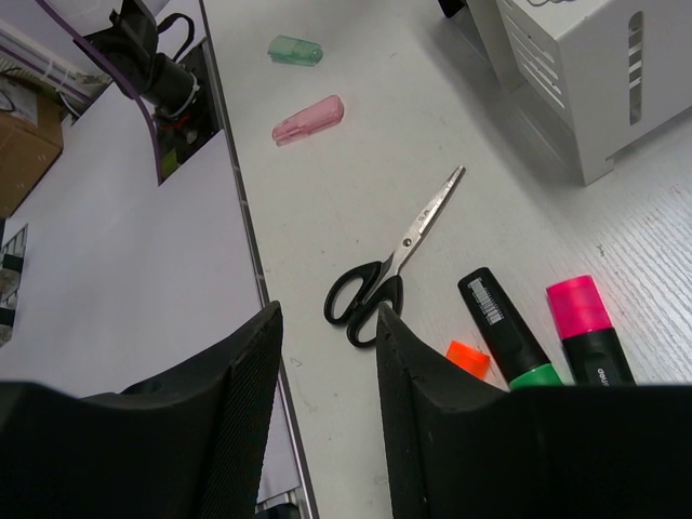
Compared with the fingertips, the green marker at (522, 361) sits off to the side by 0.110 m to the right.
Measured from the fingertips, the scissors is 0.178 m away.
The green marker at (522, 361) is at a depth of 0.247 m.
